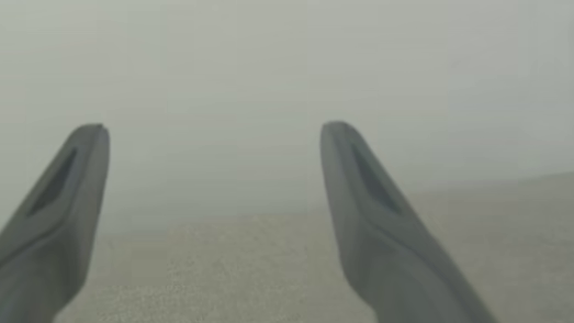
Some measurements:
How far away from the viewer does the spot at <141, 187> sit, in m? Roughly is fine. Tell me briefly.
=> From the viewpoint of this photo, the spot at <141, 187> is 0.60 meters away.
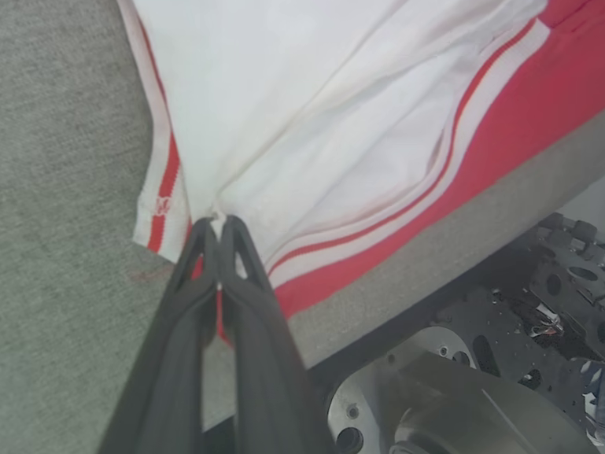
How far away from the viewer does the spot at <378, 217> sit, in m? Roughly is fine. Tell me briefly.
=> From the viewpoint of this photo, the spot at <378, 217> is 0.15 meters away.
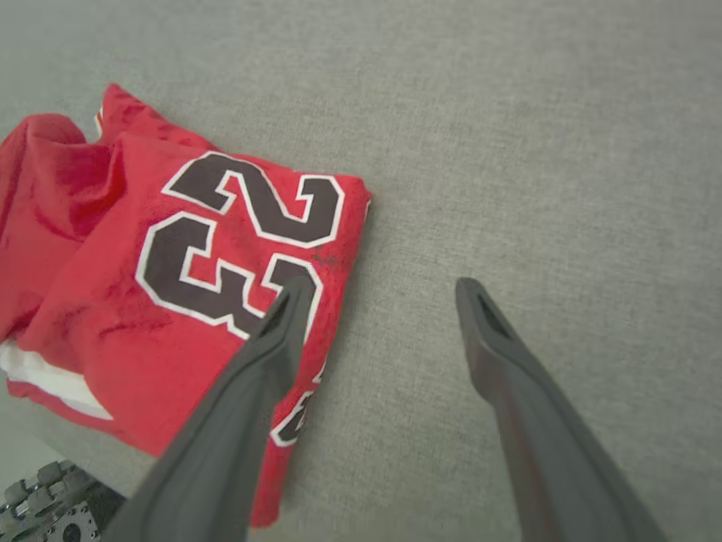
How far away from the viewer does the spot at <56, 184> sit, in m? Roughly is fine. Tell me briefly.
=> From the viewpoint of this photo, the spot at <56, 184> is 0.19 meters away.
